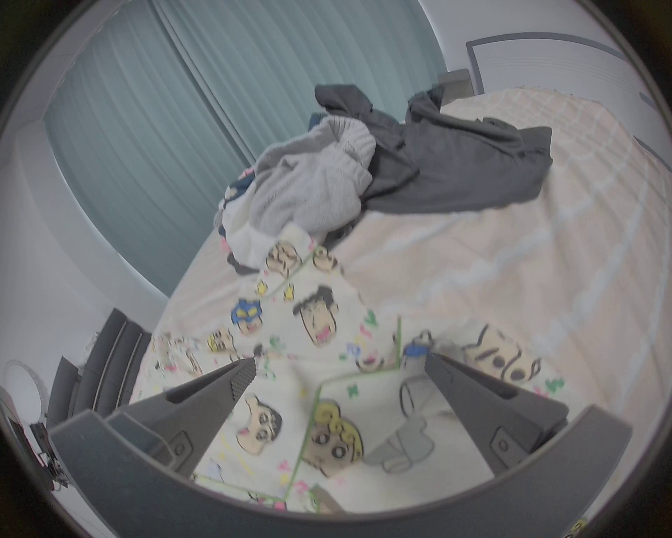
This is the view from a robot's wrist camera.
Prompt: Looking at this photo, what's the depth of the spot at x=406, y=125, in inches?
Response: 8.5in

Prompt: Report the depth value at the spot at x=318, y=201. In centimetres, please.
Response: 20.6cm

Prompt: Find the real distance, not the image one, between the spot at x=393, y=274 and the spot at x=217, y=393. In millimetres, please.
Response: 155mm

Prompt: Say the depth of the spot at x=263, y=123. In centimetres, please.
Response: 93.3cm

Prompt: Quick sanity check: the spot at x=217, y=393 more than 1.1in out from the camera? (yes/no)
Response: yes

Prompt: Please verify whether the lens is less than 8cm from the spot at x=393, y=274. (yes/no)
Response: no

